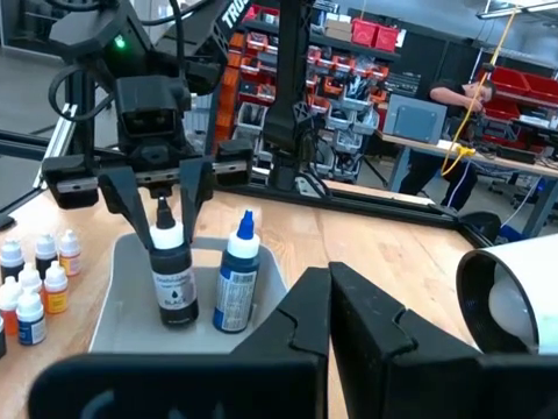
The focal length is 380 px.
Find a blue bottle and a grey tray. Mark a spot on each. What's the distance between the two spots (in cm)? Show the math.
Blue bottle: pixel (238, 268), depth: about 31.0 cm
Grey tray: pixel (130, 332), depth: about 32.9 cm
Gap across the image: about 11.4 cm
Depth gap = 32.9 - 31.0 = 1.9 cm
Total distance = sqrt(gap across the image^2 + depth gap^2) = sqrt(11.4^2 + 1.9^2) = 11.6 cm
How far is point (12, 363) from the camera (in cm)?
28.3
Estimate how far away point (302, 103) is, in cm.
63.9
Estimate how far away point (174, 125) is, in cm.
34.2
